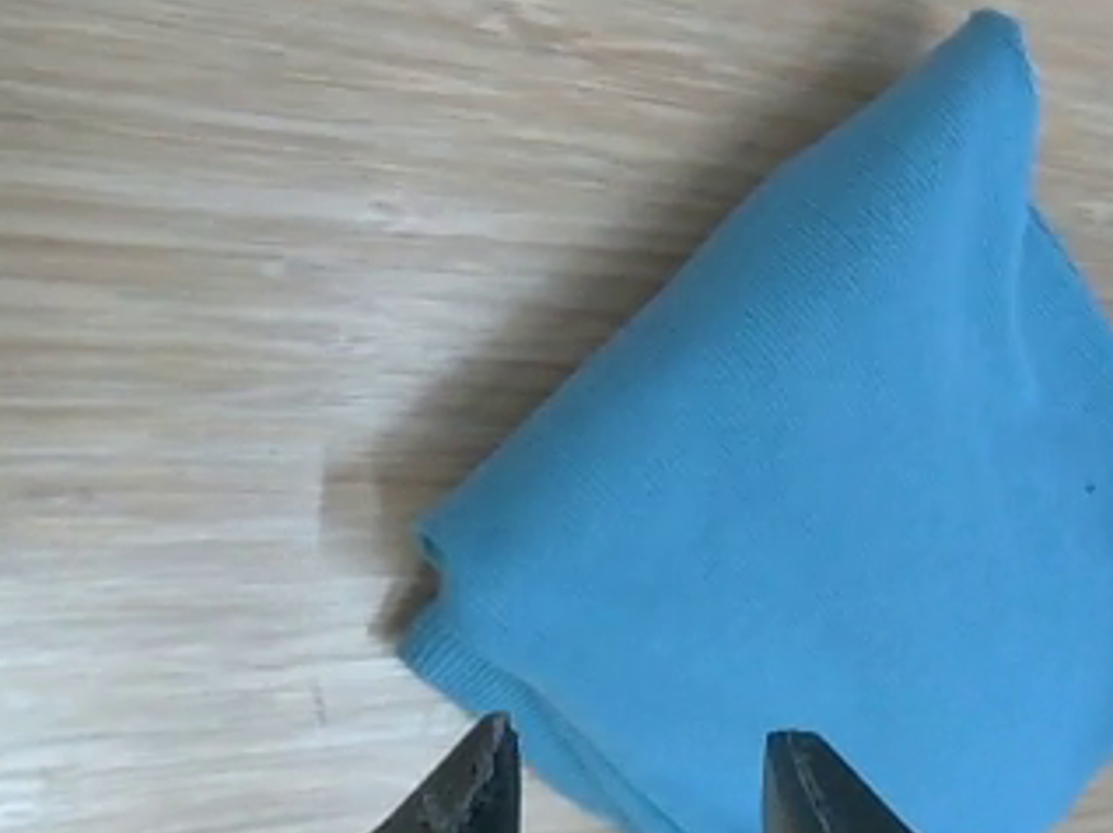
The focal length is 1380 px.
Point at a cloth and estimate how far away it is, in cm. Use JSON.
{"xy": [873, 498], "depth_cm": 27.5}
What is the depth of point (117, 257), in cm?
22.1
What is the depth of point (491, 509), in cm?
23.8
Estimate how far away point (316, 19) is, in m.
0.227
